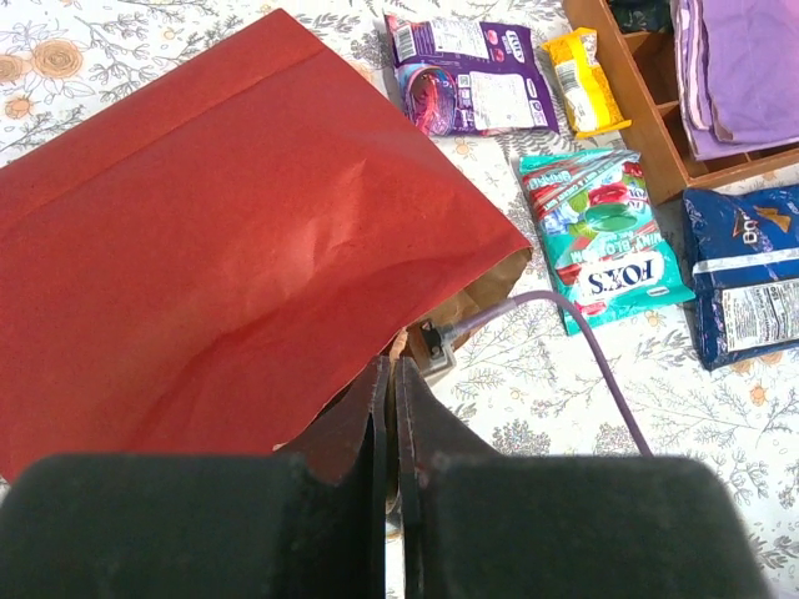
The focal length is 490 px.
Once the picture is rotated 180 degrees, which would have the smaller top-origin y pixel value, the purple packet @ (x=470, y=77) or the green packet @ (x=614, y=265)? Return JSON.
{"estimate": "the green packet"}

If the image is given a quarter turn counterclockwise, would the purple packet @ (x=470, y=77) end up above or below the green packet @ (x=614, y=265)? Return JSON.
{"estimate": "below"}

With y measured upward from the image's bottom edge, which of the green packet @ (x=614, y=265) or the purple packet @ (x=470, y=77) comes first when sorting by y descending? Return JSON.
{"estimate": "the purple packet"}

To get the green packet @ (x=614, y=265) sliding away from the purple packet @ (x=470, y=77), which side of it do I hit, right or left, camera view? Return JSON.
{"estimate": "left"}

